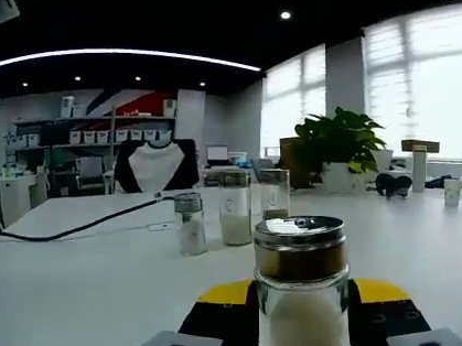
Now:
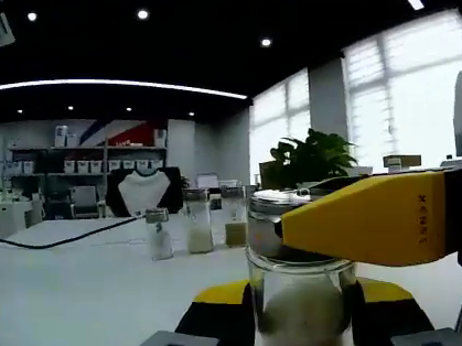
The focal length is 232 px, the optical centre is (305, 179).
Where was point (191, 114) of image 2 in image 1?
[202, 84]
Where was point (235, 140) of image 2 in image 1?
[246, 112]
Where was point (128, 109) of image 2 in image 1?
[137, 79]
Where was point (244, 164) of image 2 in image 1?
[255, 136]
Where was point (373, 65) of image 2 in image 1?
[394, 47]
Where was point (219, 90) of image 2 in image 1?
[232, 61]
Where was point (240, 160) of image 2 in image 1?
[252, 132]
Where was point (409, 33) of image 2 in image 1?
[433, 19]
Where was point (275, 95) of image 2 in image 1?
[289, 69]
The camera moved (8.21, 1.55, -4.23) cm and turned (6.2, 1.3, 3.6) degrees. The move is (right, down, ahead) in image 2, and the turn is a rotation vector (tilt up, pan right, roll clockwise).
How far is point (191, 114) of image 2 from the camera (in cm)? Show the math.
In image 1: (202, 84)
Lens distortion: too large to triangulate
Depth ~ 487.7 cm
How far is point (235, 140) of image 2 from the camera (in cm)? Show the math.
In image 1: (246, 112)
Lens distortion: small
Without the rotation = (246, 112) rotated by (-6.2, -1.3, -3.6) degrees = (239, 142)
Disparity in x = 239 - 235 = 4 px, too small to triangulate
Depth ~ 489.0 cm
